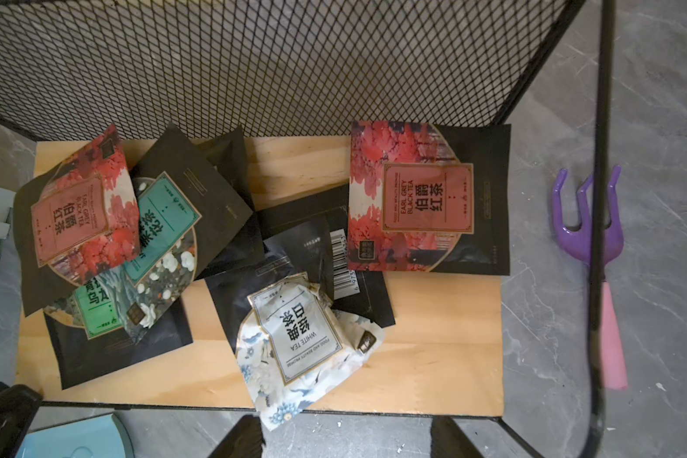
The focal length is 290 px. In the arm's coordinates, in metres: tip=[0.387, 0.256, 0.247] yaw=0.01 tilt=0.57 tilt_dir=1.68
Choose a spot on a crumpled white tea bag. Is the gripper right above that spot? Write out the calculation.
Crumpled white tea bag: at (303, 336)
Where the gripper would land: (348, 380)
Offset right in the image ≈ -0.025 m
Offset up in the image ≈ 0.021 m
Image right, in the arm's axes = (cos(yaw), sin(yaw)) = (cos(0.01), sin(0.01)) = (1.000, 0.010)
Image up, in the arm's axes = (-sin(yaw), cos(yaw)) = (-0.010, 1.000)
Move = offset right * image right + offset up * image up = -0.025 * (1.000, 0.010) + 0.021 * (-0.010, 1.000) = (-0.025, 0.021) m
Goal = tip + move = (0.387, 0.256) + (-0.025, 0.021) = (0.362, 0.277) m
Length of the move = sqrt((-0.025)^2 + 0.021^2) = 0.033 m
Lined up (within 0.02 m)? 0.033 >= 0.02, so no
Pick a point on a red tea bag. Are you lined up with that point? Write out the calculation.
Red tea bag: at (425, 203)
Where the gripper would land: (348, 380)
Offset right in the image ≈ 0.042 m
Offset up in the image ≈ 0.091 m
Image right, in the arm's axes = (cos(yaw), sin(yaw)) = (cos(0.01), sin(0.01)) = (1.000, 0.010)
Image up, in the arm's axes = (-sin(yaw), cos(yaw)) = (-0.010, 1.000)
Move = offset right * image right + offset up * image up = 0.042 * (1.000, 0.010) + 0.091 * (-0.010, 1.000) = (0.041, 0.091) m
Goal = tip + move = (0.387, 0.256) + (0.041, 0.091) = (0.428, 0.347) m
Length of the move = sqrt(0.041^2 + 0.091^2) = 0.100 m
Lined up (within 0.02 m)? 0.100 >= 0.02, so no
